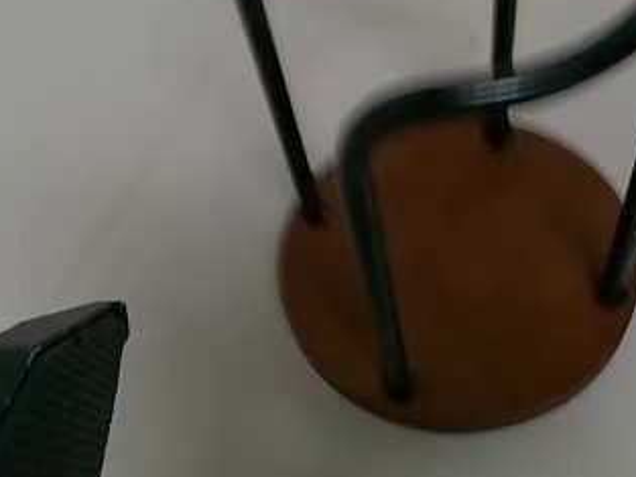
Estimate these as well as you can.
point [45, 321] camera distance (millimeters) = 92
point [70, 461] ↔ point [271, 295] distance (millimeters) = 169
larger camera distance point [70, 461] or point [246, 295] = point [246, 295]
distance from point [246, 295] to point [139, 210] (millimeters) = 58
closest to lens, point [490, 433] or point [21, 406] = point [21, 406]
